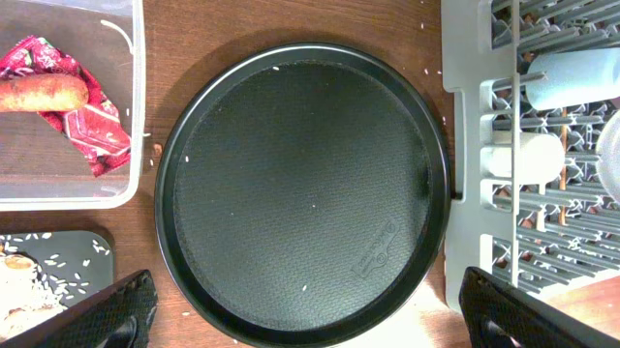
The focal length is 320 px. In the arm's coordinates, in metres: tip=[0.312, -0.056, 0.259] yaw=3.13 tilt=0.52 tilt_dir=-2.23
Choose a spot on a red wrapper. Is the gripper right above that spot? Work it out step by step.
Red wrapper: at (89, 125)
Spot straight below the gripper: (232, 193)
Error right in the image ≈ -0.131 m
Error up in the image ≈ 0.069 m
Image right, in the arm's axes = (cos(yaw), sin(yaw)) = (cos(3.13), sin(3.13)) = (-1.000, 0.012)
Image up, in the arm's axes = (-sin(yaw), cos(yaw)) = (-0.012, -1.000)
Move = error right × image right + error up × image up = -0.131 × (-1.000, 0.012) + 0.069 × (-0.012, -1.000) = (0.130, -0.071) m
Target = tip + move = (0.312, -0.056) + (0.130, -0.071) = (0.442, -0.127) m
Distance to move = √(0.130² + (-0.071)²) = 0.148 m
Lined up (within 0.02 m)? 0.148 ≥ 0.02, so no
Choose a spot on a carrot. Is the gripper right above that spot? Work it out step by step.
Carrot: at (50, 92)
Spot straight below the gripper: (232, 193)
Error right in the image ≈ -0.152 m
Error up in the image ≈ 0.094 m
Image right, in the arm's axes = (cos(yaw), sin(yaw)) = (cos(3.13), sin(3.13)) = (-1.000, 0.012)
Image up, in the arm's axes = (-sin(yaw), cos(yaw)) = (-0.012, -1.000)
Move = error right × image right + error up × image up = -0.152 × (-1.000, 0.012) + 0.094 × (-0.012, -1.000) = (0.151, -0.096) m
Target = tip + move = (0.312, -0.056) + (0.151, -0.096) = (0.463, -0.152) m
Distance to move = √(0.151² + (-0.096)²) = 0.179 m
Lined up (within 0.02 m)? 0.179 ≥ 0.02, so no
